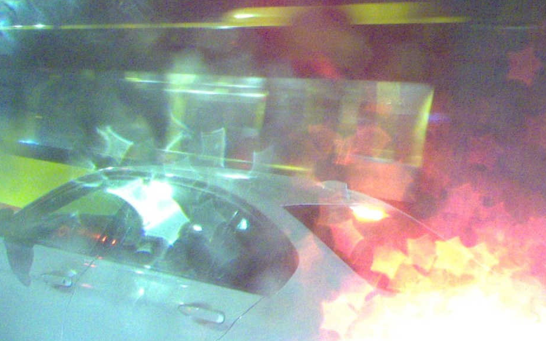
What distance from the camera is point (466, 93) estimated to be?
441cm

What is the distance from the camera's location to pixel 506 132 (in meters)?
4.28

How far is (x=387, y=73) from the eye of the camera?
4847 millimetres

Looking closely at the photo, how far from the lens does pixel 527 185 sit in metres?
4.15

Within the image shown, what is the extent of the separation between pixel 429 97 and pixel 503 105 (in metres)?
2.50

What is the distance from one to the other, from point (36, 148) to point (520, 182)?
20.1ft

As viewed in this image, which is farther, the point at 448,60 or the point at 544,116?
the point at 448,60

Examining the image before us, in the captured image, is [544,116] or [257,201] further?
[544,116]

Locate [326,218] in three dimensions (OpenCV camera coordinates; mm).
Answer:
(256, 222, 2766)

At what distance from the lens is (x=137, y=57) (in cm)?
692

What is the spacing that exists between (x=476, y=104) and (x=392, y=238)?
2033 mm

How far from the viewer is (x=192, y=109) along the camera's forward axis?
756 cm

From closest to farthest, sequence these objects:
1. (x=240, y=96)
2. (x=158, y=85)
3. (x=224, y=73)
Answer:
(x=224, y=73)
(x=240, y=96)
(x=158, y=85)

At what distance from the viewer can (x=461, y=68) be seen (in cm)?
438

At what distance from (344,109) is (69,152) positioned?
3464 millimetres

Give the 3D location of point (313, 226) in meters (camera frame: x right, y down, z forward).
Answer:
(0.18, 0.24, 2.62)

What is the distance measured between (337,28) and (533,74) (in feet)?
5.87

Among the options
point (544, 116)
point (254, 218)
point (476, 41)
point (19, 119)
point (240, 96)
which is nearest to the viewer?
point (254, 218)

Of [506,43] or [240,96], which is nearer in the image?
[506,43]

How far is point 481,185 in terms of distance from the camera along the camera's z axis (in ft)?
14.3

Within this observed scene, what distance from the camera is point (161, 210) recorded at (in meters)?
2.94

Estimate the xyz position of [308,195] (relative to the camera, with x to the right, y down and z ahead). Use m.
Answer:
(0.18, 0.12, 2.83)

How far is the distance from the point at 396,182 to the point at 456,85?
124 centimetres
